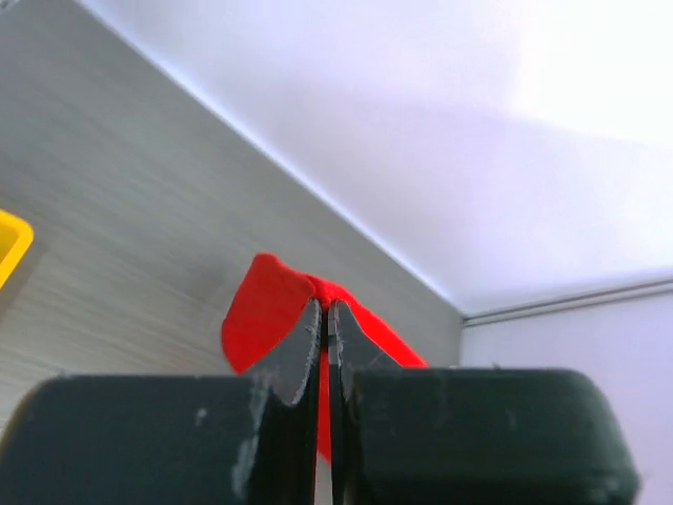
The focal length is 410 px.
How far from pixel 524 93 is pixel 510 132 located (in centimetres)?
7.0

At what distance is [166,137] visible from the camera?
0.648 metres

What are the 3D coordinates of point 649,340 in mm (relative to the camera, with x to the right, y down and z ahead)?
(637, 175, 834)

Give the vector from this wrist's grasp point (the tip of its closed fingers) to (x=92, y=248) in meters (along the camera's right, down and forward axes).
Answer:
(-0.313, -0.026, 0.378)

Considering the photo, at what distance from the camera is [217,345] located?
611 millimetres

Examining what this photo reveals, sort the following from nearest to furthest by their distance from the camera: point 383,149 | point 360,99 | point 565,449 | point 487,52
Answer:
point 565,449, point 487,52, point 360,99, point 383,149

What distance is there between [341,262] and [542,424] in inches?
32.37

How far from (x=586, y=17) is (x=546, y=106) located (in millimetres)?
128

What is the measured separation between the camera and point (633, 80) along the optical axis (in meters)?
0.554

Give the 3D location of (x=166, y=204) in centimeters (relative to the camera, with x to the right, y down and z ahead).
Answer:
(-25.7, -7.5, 61.8)

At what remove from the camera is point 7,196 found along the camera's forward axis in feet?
1.575

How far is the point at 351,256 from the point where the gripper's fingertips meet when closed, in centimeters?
73.3

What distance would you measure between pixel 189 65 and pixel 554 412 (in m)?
0.766

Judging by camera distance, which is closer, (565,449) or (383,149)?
(565,449)

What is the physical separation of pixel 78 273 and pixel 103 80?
29.5 cm

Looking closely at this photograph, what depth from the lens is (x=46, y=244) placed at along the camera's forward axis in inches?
19.43

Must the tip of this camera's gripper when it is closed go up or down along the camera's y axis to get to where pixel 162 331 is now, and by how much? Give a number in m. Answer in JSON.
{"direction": "down", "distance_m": 0.087}

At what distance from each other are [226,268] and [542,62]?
54.8 centimetres

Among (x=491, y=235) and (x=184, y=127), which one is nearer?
(x=184, y=127)

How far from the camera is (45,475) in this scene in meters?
0.029

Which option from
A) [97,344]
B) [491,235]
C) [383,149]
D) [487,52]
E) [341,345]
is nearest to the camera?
[341,345]

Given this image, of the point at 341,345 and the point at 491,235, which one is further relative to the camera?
the point at 491,235

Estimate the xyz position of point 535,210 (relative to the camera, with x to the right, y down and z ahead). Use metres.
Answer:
(0.378, -0.084, 0.783)

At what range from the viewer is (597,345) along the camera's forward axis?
2.961 ft

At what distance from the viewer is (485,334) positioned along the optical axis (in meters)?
1.130

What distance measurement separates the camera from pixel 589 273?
90.3cm

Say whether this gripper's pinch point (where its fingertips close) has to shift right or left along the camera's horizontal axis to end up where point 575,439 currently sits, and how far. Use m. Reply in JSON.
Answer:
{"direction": "right", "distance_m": 0.022}
